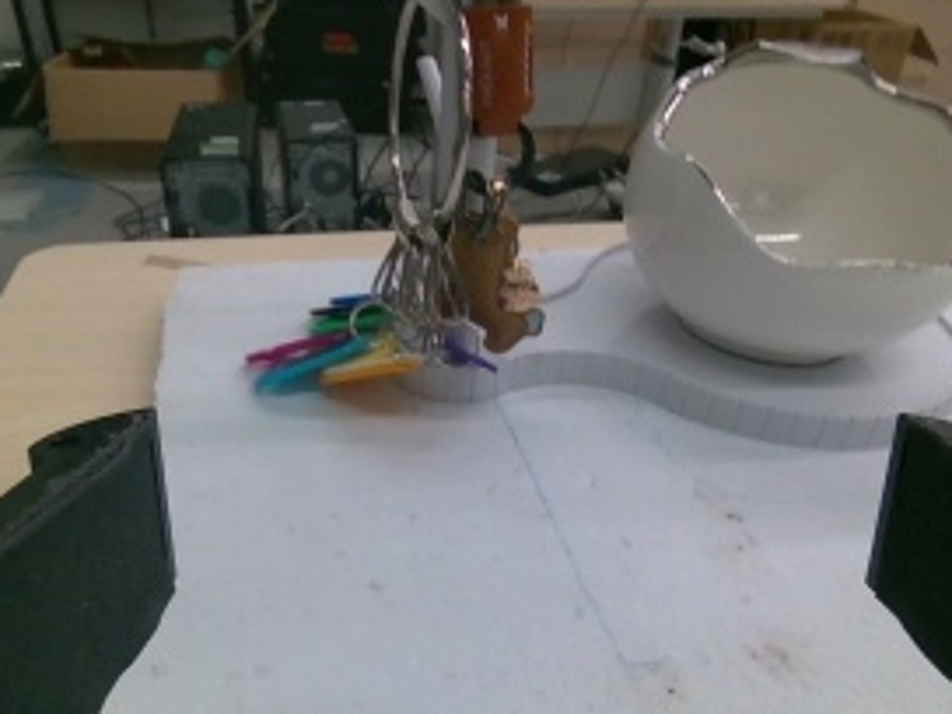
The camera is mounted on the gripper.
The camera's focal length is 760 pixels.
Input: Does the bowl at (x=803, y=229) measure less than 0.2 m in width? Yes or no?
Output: Yes.
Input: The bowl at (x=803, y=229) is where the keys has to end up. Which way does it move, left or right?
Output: right
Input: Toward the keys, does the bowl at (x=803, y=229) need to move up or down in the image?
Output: down
